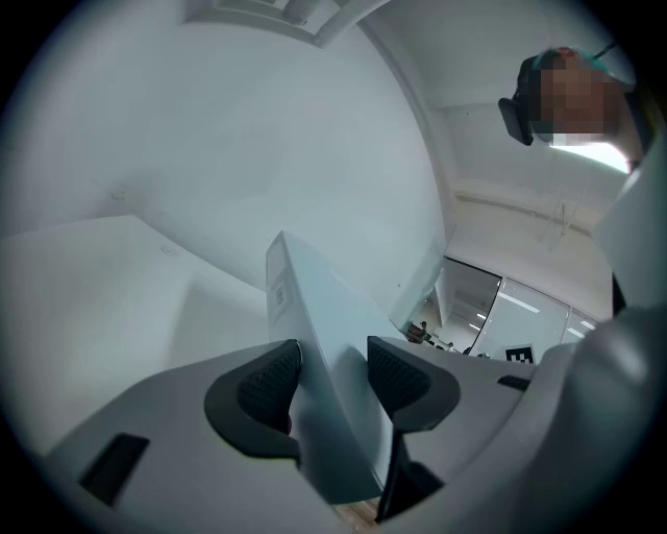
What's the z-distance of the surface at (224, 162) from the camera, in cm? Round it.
approx. 45 centimetres
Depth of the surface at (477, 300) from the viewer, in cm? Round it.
approx. 363 centimetres
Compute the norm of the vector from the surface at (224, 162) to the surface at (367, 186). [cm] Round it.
approx. 72 centimetres
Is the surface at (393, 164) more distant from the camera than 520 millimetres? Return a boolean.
true
